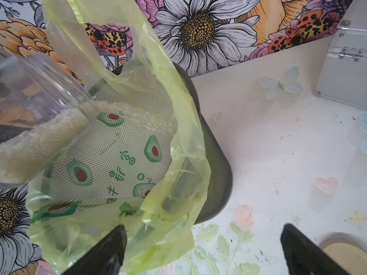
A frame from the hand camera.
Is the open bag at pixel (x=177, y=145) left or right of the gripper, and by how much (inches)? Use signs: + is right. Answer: -1.0
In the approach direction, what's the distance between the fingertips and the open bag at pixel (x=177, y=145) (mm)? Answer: 64
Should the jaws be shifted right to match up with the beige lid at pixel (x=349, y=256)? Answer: Yes.
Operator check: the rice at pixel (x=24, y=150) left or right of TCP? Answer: left
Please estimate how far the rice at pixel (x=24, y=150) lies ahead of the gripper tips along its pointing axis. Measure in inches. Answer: 2.6
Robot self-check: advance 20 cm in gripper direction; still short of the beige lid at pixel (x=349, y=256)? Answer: No.
